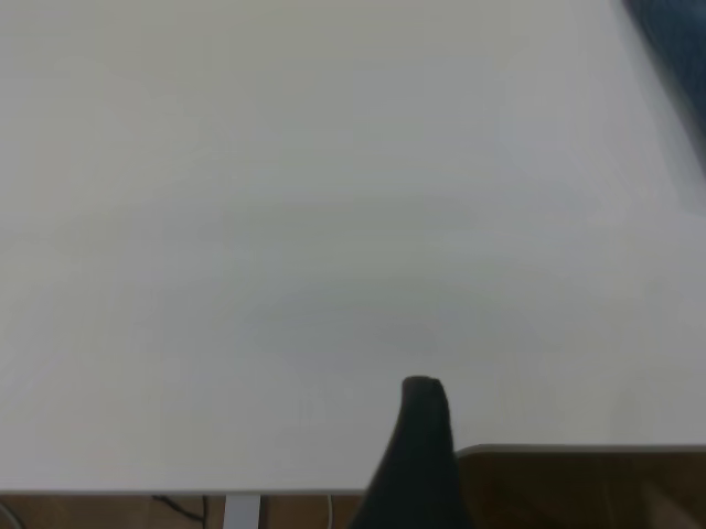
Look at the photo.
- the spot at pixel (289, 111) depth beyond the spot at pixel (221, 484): 11 cm
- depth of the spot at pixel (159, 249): 40 cm
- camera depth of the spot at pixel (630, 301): 38 cm
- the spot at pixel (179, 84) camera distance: 46 cm
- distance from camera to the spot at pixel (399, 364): 37 cm
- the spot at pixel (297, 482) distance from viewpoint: 34 cm
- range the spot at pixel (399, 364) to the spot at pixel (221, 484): 11 cm
